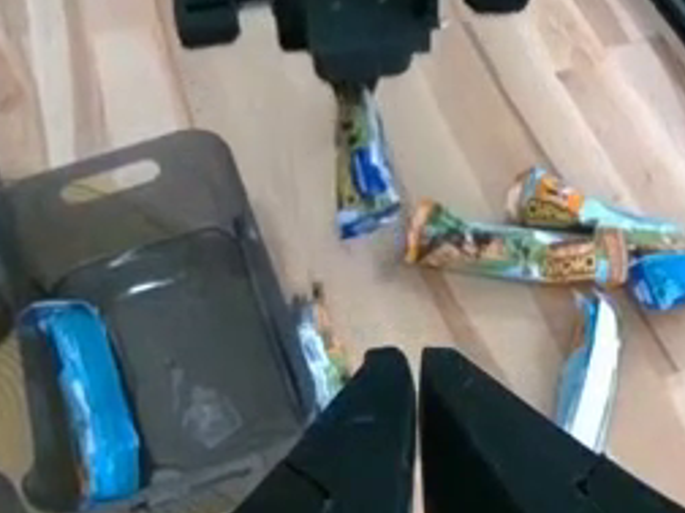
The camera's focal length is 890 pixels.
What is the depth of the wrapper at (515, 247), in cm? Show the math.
Physical span ≈ 12.7 cm
Edge pixels: (409, 230), (627, 265)
Span in pixels = √((627 − 409)² + (265 − 230)²) = 221 px
Depth = focal length × physical span / span in pixels = 890 × 12.7 / 221 = 51.1 cm
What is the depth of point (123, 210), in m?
0.52
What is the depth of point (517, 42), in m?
0.64
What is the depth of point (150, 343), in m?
0.51
